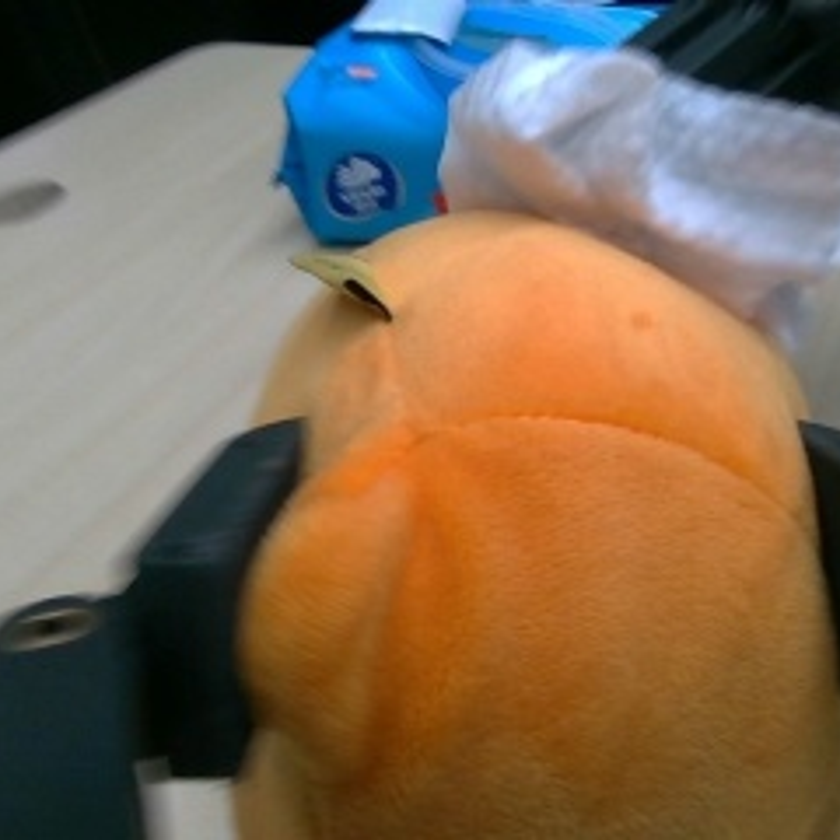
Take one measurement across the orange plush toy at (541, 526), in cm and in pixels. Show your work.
Physical span ≈ 5.7 cm
Endpoints: (278, 526), (813, 526)
Apparent span = 813 - 278 = 535 px
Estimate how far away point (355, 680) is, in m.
0.069
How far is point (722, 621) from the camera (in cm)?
7.4
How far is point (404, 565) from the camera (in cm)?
7.2
